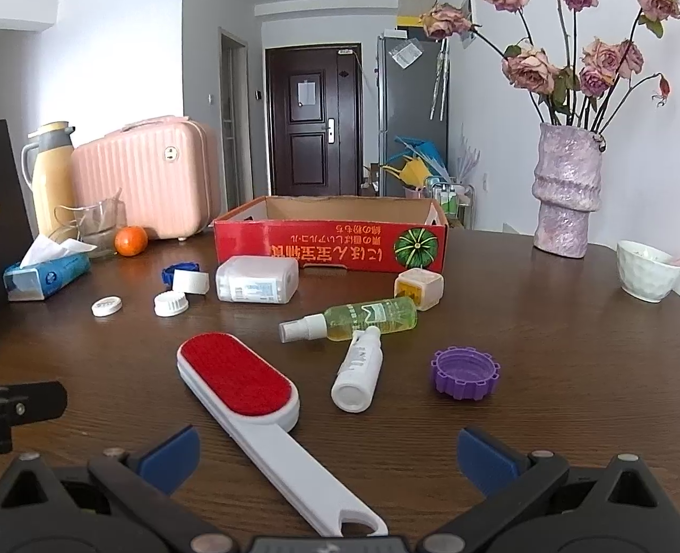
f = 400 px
Operator: From the camera's point of view, which is nearer: the yellow cube located at (x=419, y=288) or the white bottle located at (x=358, y=372)?
(A) the white bottle
(B) the yellow cube
Robot: A
Operator: the green spray bottle located at (x=355, y=318) or the white plastic box located at (x=257, y=280) nearer to camera
(A) the green spray bottle
(B) the white plastic box
Robot: A
Operator: distance camera the small bowl located at (x=647, y=271)
(A) 17 in
(B) 28 in
Robot: A
Operator: How far off is the purple cap located at (x=464, y=373) from whoever took this picture?
(A) 2 in
(B) 11 in
(C) 1 in
(D) 5 in
Robot: B
Operator: How far does the camera sit from the spot at (x=24, y=116)?
(A) 102 in
(B) 72 in
(C) 51 in
(D) 36 in
Robot: A
Operator: Along the viewing direction, how far away is the open red cardboard box located at (x=329, y=247)?
(A) 8 in
(B) 13 in
(C) 5 in
(D) 21 in
Robot: D
Operator: How far away does the spot at (x=49, y=93) sit from the point where this was shot?
(A) 157 in
(B) 248 in
(C) 99 in
Robot: C
